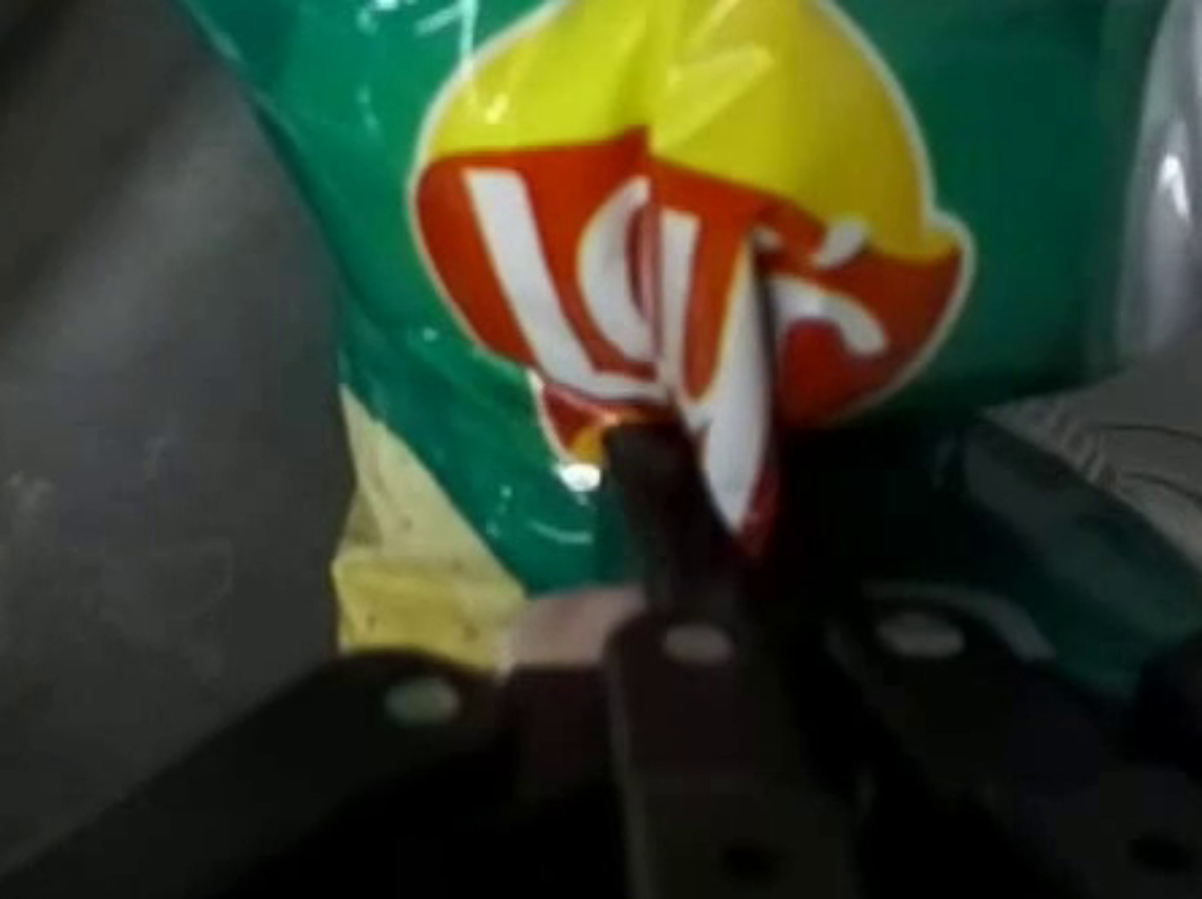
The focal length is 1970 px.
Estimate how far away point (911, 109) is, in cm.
13.9
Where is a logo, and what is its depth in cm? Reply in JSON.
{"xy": [687, 236], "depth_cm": 14.2}
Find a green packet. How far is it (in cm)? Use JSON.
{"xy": [819, 101], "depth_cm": 13.9}
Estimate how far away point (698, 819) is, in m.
0.098
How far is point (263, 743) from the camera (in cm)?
11.5
